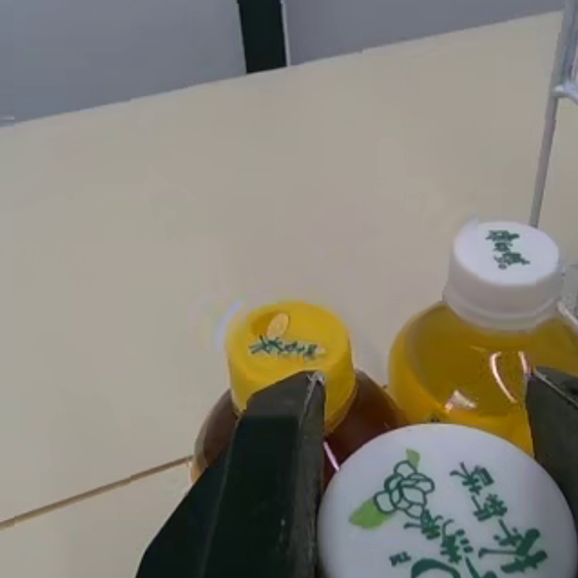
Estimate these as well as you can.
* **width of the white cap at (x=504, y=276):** 0.029 metres.
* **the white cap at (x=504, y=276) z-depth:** 0.181 metres.
